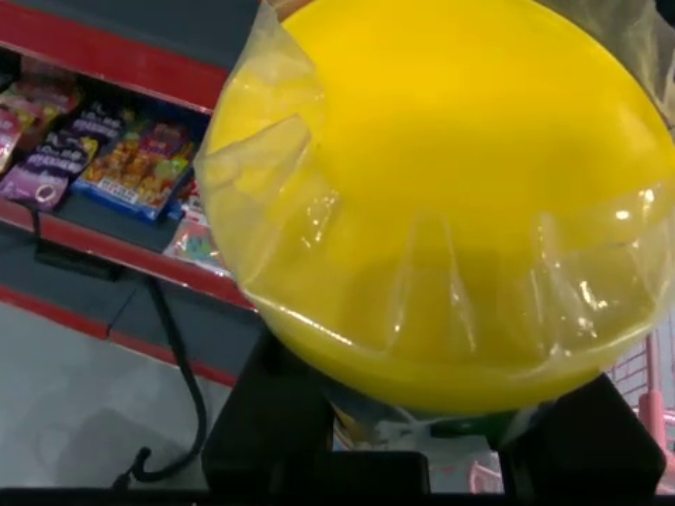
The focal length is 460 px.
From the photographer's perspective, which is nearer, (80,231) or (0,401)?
(80,231)

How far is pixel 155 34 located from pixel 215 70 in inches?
2.74

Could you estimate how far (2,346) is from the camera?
117.1cm

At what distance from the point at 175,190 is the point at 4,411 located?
2.391 ft

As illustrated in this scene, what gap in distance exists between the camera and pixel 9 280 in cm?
115.4

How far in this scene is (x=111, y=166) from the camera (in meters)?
0.819

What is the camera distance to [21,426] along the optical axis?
1.090 m

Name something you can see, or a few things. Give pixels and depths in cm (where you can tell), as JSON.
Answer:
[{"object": "red-edged shelf", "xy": [86, 52], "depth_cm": 42.3}, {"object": "cable", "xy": [189, 375]}, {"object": "pink cart", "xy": [651, 413]}]

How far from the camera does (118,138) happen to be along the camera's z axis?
852mm

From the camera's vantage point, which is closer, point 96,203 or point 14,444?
point 96,203

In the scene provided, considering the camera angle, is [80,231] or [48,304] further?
[48,304]

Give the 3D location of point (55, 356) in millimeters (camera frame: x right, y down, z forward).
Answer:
(-679, 251, 1164)

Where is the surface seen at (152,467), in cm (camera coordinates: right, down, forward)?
(-41.1, 48.1, 106.2)

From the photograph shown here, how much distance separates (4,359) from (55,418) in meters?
0.201

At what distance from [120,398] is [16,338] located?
1.011 ft

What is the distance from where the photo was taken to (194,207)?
78.7 centimetres

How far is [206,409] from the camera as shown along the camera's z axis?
1.118 m

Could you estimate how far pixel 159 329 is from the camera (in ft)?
3.680
